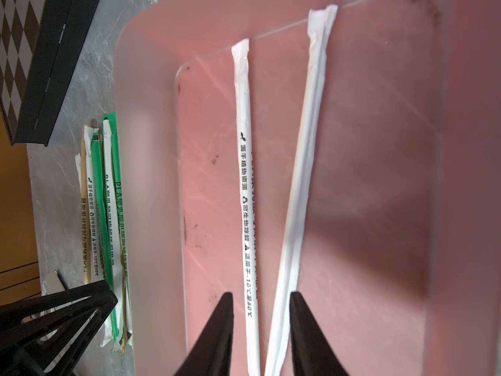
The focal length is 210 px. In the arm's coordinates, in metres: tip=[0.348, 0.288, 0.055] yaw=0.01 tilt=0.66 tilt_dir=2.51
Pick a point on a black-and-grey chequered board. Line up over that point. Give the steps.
Black-and-grey chequered board: pixel (16, 20)
Going straight down, the gripper lands at: (294, 271)
Offset right in the image ≈ -0.340 m
Offset up in the image ≈ 0.213 m
Image right, in the arm's axes = (cos(yaw), sin(yaw)) = (cos(0.01), sin(0.01)) = (1.000, 0.010)
Image up, in the arm's axes = (-sin(yaw), cos(yaw)) = (-0.010, 1.000)
Move = offset right · image right + offset up · image up = -0.340 · (1.000, 0.010) + 0.213 · (-0.010, 1.000) = (-0.342, 0.210) m
Target = tip + move = (0.348, 0.288) + (-0.342, 0.210) = (0.006, 0.498) m
Distance to move = √((-0.342)² + 0.210²) = 0.401 m
Lined up to begin with (within 0.02 m)? 0.401 ≥ 0.02, so no
